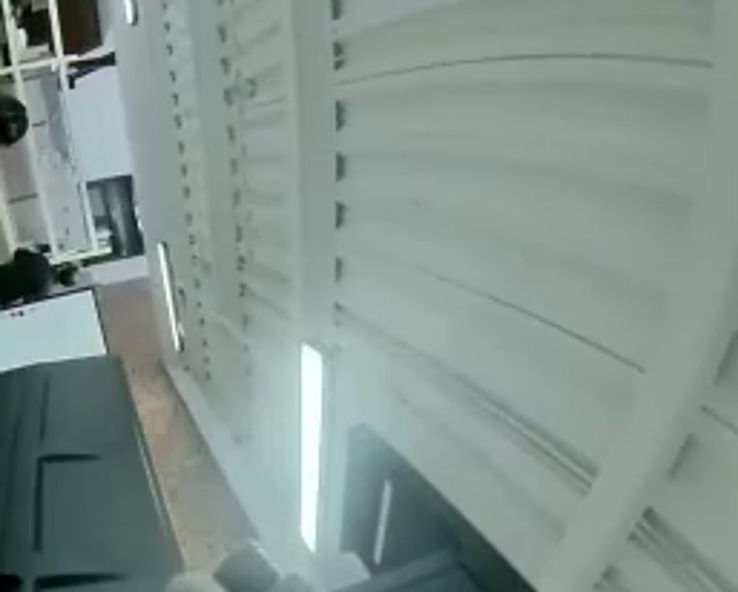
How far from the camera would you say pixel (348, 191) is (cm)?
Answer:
221.1
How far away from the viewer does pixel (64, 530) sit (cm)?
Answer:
23.2
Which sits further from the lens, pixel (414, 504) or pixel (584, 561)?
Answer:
pixel (584, 561)
